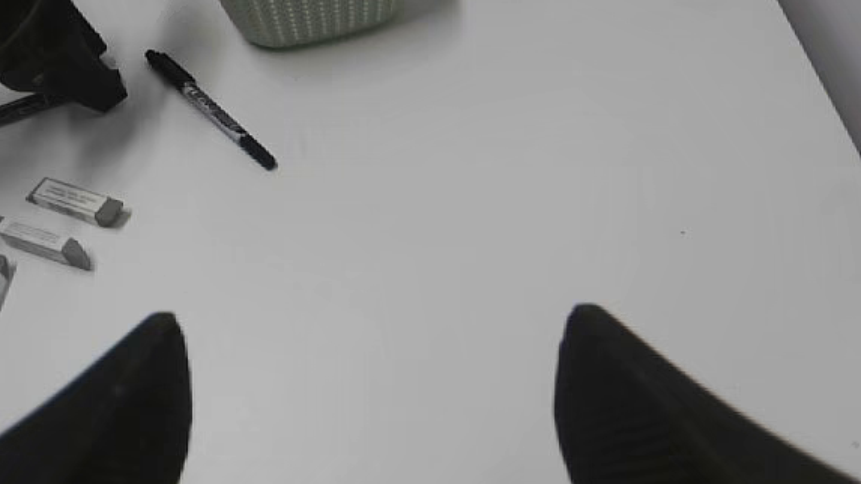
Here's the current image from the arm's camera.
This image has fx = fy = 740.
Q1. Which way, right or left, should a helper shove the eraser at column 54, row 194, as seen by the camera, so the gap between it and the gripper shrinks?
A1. right

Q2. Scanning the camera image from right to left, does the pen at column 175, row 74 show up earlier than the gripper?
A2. no

